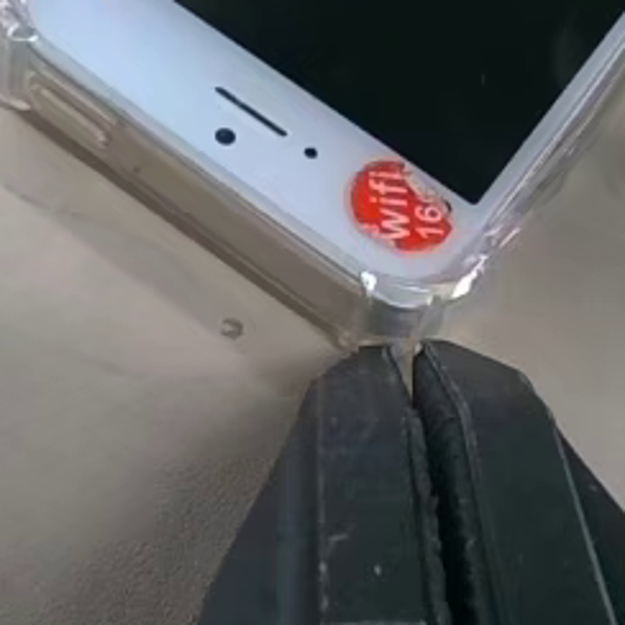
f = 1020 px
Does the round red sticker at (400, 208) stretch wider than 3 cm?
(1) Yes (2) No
2
